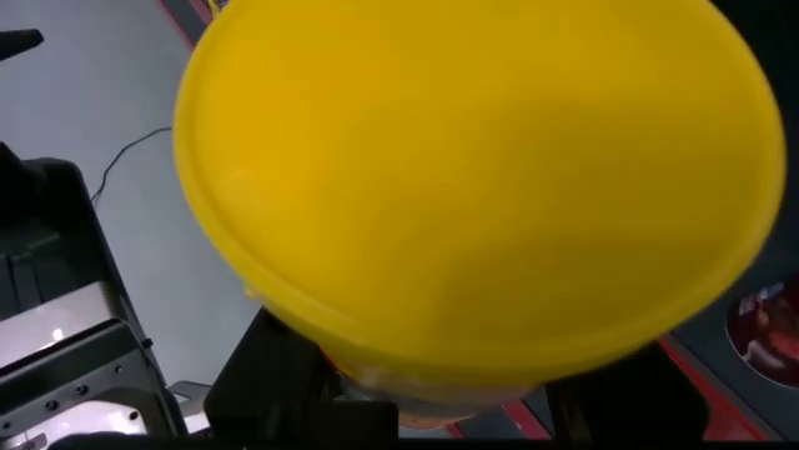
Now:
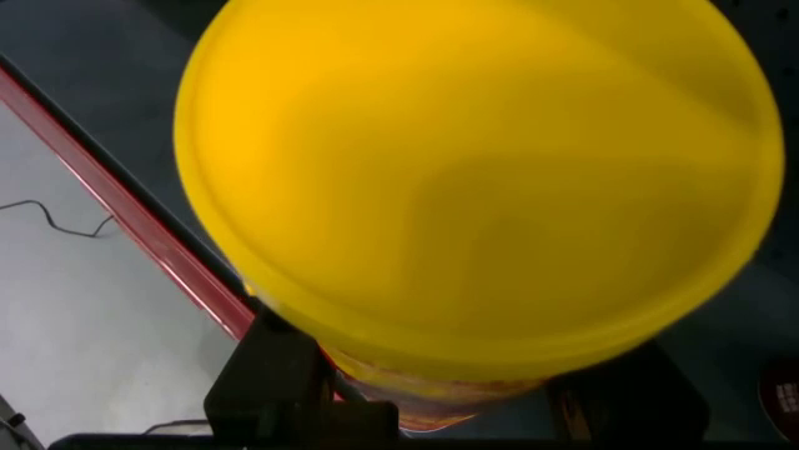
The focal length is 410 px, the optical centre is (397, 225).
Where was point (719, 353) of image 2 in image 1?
out of view
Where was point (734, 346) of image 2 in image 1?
out of view
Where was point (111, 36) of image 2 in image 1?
out of view
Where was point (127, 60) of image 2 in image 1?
out of view
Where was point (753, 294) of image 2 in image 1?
out of view
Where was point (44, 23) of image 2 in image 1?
out of view
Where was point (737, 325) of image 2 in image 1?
out of view
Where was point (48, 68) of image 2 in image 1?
out of view
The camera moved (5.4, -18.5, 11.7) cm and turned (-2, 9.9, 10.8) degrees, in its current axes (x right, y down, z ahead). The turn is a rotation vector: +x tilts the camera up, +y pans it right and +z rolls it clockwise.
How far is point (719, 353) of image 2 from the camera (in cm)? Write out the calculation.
Match in image 1: out of view, so can't triangulate
Depth by eye ~ 28.6 cm
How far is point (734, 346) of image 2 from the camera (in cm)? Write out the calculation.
Match in image 1: out of view, so can't triangulate
Depth by eye ~ 28.9 cm
